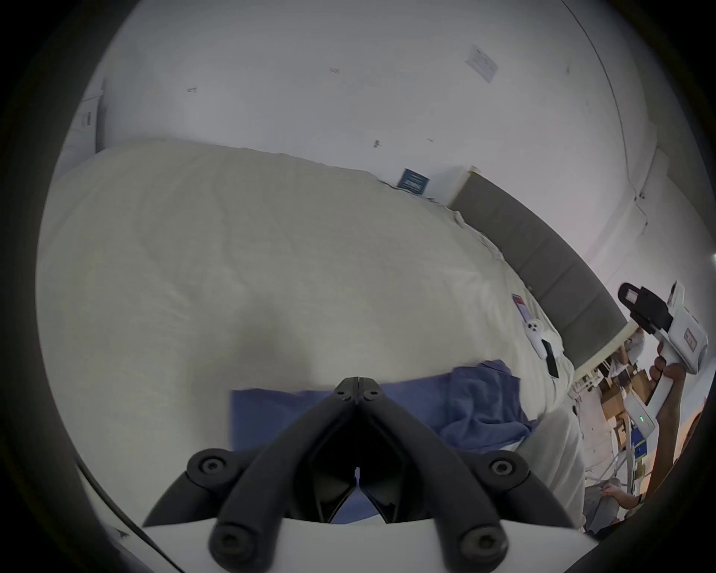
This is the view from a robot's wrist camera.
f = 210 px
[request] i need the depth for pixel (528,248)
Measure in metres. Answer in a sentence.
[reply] The z-distance from the camera to pixel (528,248) is 0.716 meters.
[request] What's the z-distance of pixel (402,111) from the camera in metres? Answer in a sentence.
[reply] In this image, the depth of pixel (402,111) is roughly 0.810 meters.
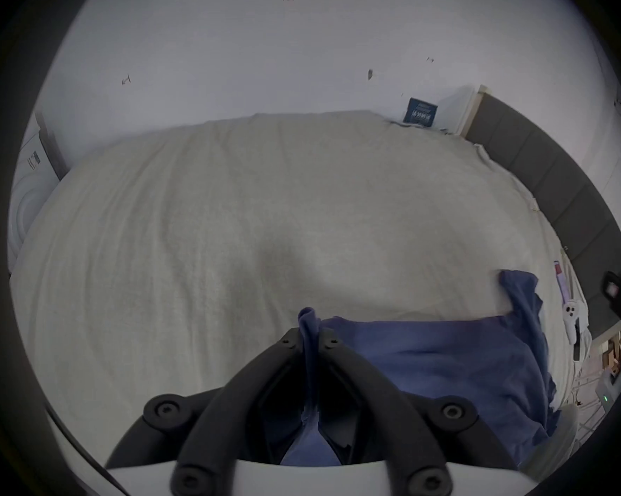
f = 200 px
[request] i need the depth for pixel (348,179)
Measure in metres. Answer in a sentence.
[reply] The z-distance from the camera to pixel (348,179) is 0.368 meters.
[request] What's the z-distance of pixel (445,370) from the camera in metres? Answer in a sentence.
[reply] In this image, the depth of pixel (445,370) is roughly 0.170 meters.
